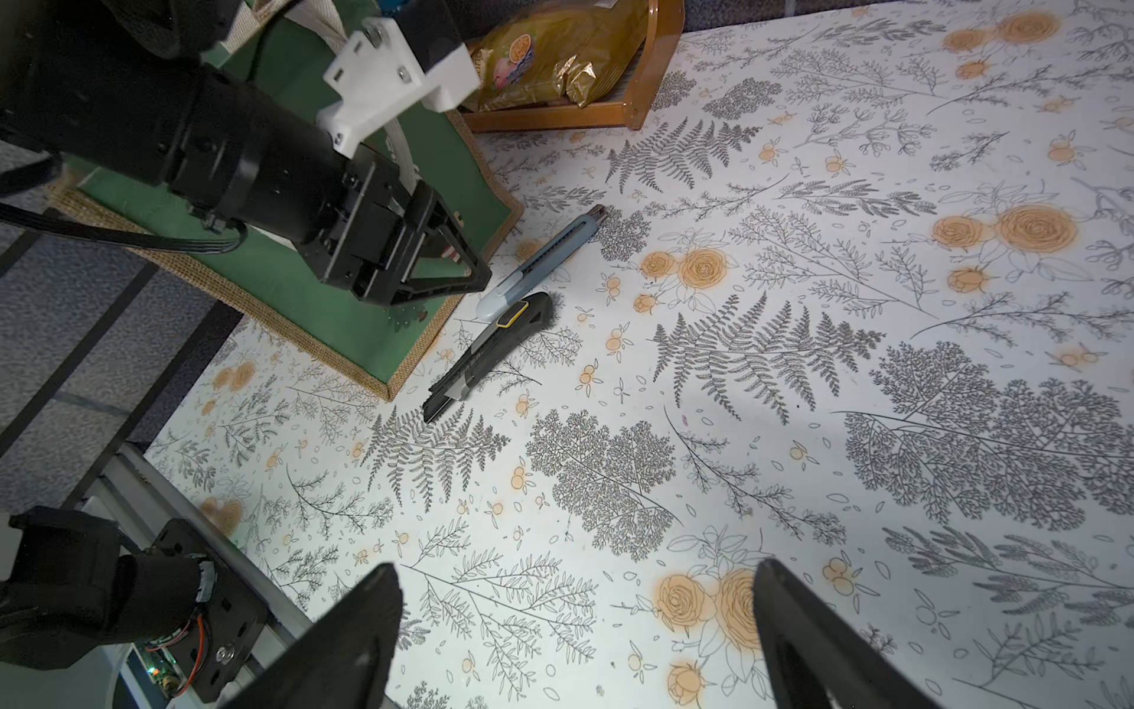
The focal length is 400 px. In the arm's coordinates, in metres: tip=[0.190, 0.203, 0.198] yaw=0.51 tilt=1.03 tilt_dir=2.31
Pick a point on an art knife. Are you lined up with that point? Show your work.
Art knife: at (580, 230)
Where the gripper would land, going straight down: (677, 598)
Offset right in the image ≈ -0.057 m
Offset up in the image ≈ 0.300 m
Image right, in the arm's axes = (cos(yaw), sin(yaw)) = (cos(0.51), sin(0.51)) = (0.873, 0.488)
Image up, in the arm's axes = (-sin(yaw), cos(yaw)) = (-0.488, 0.873)
Move = offset right × image right + offset up × image up = -0.057 × (0.873, 0.488) + 0.300 × (-0.488, 0.873) = (-0.196, 0.234) m
Goal = tip + move = (0.190, 0.203) + (-0.196, 0.234) = (-0.006, 0.437) m
Distance to move = √((-0.196)² + 0.234²) = 0.305 m
Lined up (within 0.02 m)? 0.305 ≥ 0.02, so no
